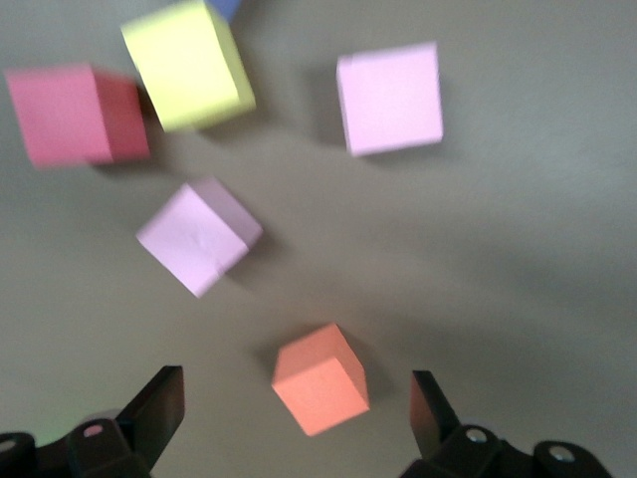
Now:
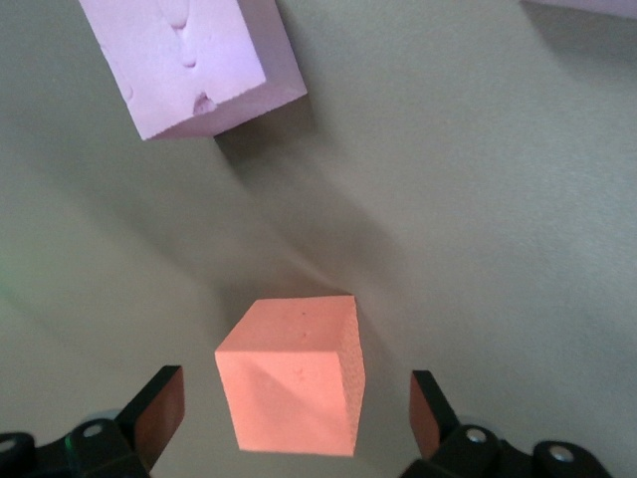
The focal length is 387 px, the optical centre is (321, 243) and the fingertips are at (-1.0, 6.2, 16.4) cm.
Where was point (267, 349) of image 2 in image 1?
[298, 371]
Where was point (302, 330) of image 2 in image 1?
[312, 353]
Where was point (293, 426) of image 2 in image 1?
[329, 407]
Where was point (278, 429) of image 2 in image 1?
[323, 412]
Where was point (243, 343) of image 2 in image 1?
[284, 373]
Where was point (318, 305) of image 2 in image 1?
[315, 337]
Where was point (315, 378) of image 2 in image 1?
[330, 376]
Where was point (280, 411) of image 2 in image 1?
[319, 403]
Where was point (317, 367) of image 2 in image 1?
[328, 370]
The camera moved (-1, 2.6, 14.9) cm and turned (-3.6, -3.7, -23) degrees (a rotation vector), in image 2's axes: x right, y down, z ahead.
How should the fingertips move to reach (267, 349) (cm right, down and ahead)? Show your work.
Same point in image 1: (298, 371)
Lens distortion: small
With the camera's turn undone = (298, 371) rotated by (3.6, 3.7, 23) degrees = (280, 331)
Disparity in y = 331 - 349 = -18 px
Pixels from centre = 331 - 243 = 88 px
Depth = (focal length * move down - pixels from centre * move ahead) / disparity = (387 * 2.6 - 88 * 14.9) / (-18) = (1006.2 - 1311.2) / (-18) = -305 / (-18) = 16.9 cm
Right of the camera = (x - centre x) * depth / focal length = (267 - 321) * 16.9 / 387 = -2.4 cm
Down from the camera = (y - centre y) * depth / focal length = (349 - 243) * 16.9 / 387 = 4.6 cm
From the fingertips = (right, down, depth) - fingertips = (-2.4, 4.6, 16.9) - (-1.0, 6.2, 16.4) = (-1.4, -1.6, 0.5) cm
Is that point where the fingertips would close? maybe
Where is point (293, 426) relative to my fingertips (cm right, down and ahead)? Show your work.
Same point in image 1: (329, 407)
Lens distortion: small
With the camera's turn undone = (329, 407) rotated by (3.6, 3.7, 23) degrees = (294, 375)
Disparity in y = 375 - 426 = -51 px
Pixels from centre = 375 - 243 = 132 px
Depth = (focal length * move down - pixels from centre * move ahead) / disparity = (387 * 2.6 - 132 * 14.9) / (-51) = (1006.2 - 1966.8) / (-51) = -960.6 / (-51) = 18.8 cm
Right of the camera = (x - centre x) * depth / focal length = (293 - 321) * 18.8 / 387 = -1.4 cm
Down from the camera = (y - centre y) * depth / focal length = (426 - 243) * 18.8 / 387 = 8.9 cm
From the fingertips = (right, down, depth) - fingertips = (-1.4, 8.9, 18.8) - (-1.0, 6.2, 16.4) = (-0.4, 2.7, 2.4) cm
Is that point where the fingertips would close? no
